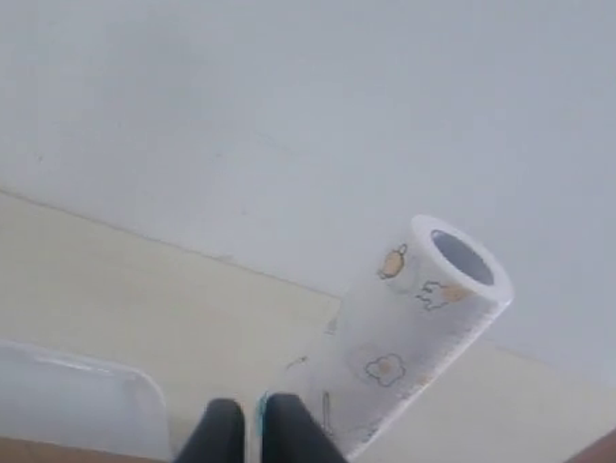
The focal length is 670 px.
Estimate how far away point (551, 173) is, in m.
0.749
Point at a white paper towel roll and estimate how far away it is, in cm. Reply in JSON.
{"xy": [426, 300], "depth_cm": 39.6}
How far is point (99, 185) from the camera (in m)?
0.639
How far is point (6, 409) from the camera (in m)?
0.457
